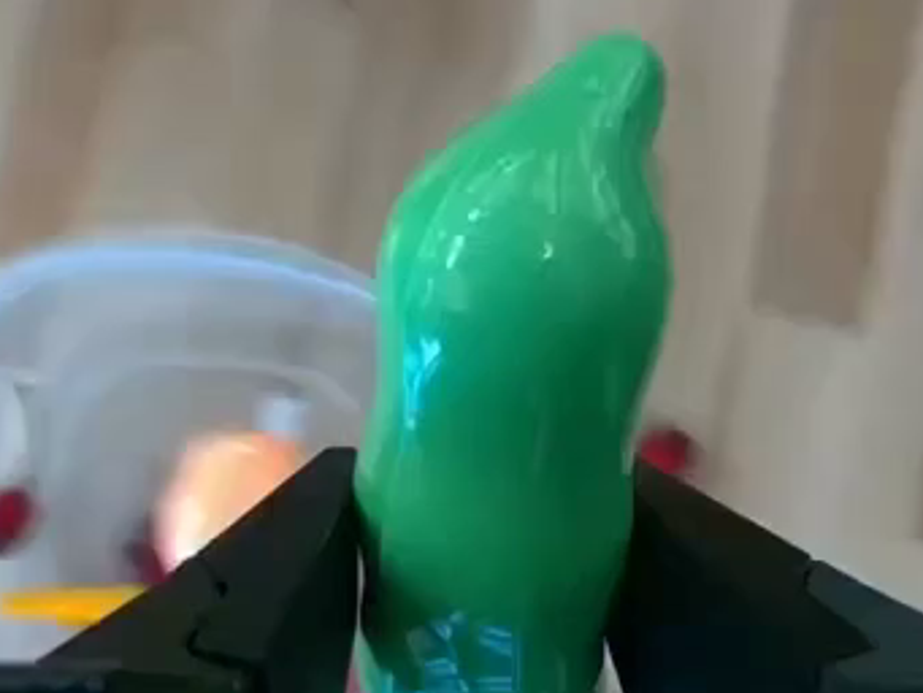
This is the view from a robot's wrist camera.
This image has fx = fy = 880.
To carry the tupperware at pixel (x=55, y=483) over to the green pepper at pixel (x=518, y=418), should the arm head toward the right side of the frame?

yes

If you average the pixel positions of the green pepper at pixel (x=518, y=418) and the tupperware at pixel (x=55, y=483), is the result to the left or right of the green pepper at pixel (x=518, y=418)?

left

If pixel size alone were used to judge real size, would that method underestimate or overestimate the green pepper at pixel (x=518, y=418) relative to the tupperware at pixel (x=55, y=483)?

overestimate

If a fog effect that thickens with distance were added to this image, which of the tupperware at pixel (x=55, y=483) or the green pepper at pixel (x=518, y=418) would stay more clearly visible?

the green pepper

